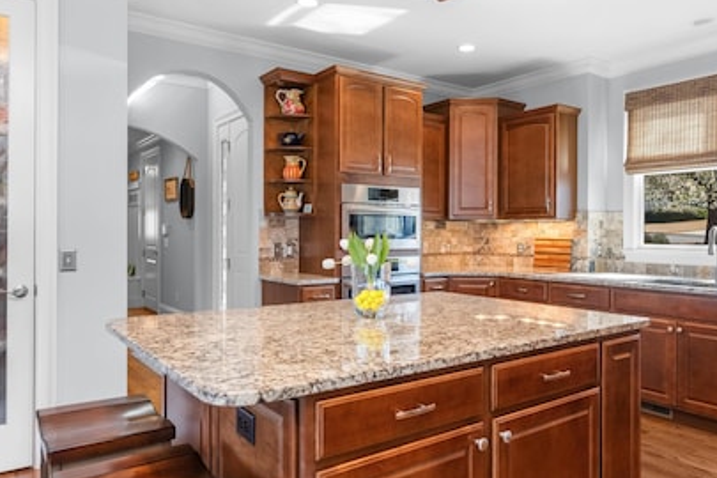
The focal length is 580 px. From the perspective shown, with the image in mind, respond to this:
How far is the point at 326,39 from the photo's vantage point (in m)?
4.62

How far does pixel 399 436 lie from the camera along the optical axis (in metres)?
1.53

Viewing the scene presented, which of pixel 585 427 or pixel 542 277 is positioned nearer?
pixel 585 427

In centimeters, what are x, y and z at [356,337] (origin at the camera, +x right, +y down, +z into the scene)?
(0, 32, 192)

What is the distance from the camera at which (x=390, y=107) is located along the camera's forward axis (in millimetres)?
4729

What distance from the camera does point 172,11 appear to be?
4.10 metres

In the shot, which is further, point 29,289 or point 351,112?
point 351,112

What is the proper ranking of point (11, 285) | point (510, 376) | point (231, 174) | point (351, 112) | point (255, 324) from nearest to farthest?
point (510, 376), point (255, 324), point (11, 285), point (351, 112), point (231, 174)

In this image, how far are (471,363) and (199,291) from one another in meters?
5.61

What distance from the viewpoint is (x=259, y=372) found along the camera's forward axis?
1434 mm

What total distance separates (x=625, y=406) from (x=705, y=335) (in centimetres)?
178

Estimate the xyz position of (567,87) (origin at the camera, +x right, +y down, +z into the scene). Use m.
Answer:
(1.88, -1.36, 5.17)

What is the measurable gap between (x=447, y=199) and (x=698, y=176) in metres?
2.12

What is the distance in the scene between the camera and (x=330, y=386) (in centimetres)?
137

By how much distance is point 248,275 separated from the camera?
196 inches

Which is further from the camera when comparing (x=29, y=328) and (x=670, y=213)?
(x=670, y=213)

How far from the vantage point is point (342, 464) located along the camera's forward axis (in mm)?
1432

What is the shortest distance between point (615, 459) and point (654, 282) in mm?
2297

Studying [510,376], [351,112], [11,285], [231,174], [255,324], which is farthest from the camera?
[231,174]

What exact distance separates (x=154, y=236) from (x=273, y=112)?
499 centimetres

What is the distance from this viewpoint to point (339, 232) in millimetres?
4456

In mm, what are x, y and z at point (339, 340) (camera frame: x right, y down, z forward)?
(-59, 326, 1862)

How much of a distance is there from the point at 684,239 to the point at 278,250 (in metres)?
3.29
